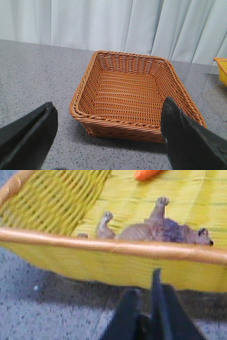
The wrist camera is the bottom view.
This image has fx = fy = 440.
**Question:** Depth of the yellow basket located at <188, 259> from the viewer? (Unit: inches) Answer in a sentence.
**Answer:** From the viewpoint of this photo, the yellow basket located at <188, 259> is 10.9 inches away.

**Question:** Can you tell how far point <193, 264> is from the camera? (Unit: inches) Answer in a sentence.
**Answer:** The camera is separated from point <193, 264> by 11.2 inches.

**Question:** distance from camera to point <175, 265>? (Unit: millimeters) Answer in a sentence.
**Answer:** In this image, the depth of point <175, 265> is roughly 290 millimeters.

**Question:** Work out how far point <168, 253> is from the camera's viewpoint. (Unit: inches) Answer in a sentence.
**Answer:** Relative to the camera, point <168, 253> sits at a depth of 11.0 inches.

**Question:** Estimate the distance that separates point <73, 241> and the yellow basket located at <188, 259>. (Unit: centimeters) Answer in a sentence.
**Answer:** The segment joining point <73, 241> and the yellow basket located at <188, 259> has a length of 7.7 centimeters.

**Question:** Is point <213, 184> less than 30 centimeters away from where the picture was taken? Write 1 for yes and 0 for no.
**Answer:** 0

